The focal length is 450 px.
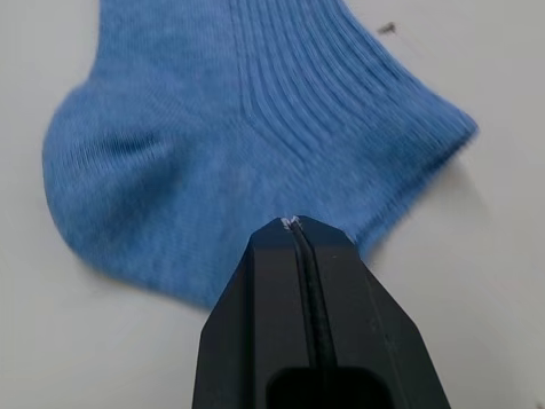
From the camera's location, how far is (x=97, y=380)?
9.1 cm

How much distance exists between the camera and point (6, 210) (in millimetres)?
108

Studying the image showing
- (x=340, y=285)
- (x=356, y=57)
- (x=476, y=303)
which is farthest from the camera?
(x=356, y=57)

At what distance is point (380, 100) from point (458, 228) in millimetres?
36

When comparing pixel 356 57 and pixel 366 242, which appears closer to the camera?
pixel 366 242

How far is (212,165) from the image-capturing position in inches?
4.32

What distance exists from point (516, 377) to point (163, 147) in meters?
0.089

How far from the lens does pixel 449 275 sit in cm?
9.9

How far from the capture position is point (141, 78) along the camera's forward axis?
122mm

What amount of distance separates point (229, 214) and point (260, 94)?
0.120 feet

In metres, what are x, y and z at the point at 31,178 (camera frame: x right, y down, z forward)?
(-0.062, -0.007, 0.111)

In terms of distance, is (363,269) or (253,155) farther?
(253,155)

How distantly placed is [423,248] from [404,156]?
21 mm

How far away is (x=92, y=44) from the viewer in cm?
13.5

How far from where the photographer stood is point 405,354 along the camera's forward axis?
63 millimetres

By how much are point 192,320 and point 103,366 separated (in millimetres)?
20

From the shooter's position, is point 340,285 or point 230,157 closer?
point 340,285

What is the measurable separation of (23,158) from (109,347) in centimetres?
5.7

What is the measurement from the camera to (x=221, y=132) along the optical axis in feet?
0.376

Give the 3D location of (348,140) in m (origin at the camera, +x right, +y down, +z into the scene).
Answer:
(0.019, -0.016, 0.111)

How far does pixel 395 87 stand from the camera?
115 mm

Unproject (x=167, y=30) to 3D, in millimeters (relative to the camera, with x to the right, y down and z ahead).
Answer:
(-32, -52, 131)

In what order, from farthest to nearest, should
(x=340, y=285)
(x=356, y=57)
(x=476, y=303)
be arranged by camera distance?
(x=356, y=57) → (x=476, y=303) → (x=340, y=285)
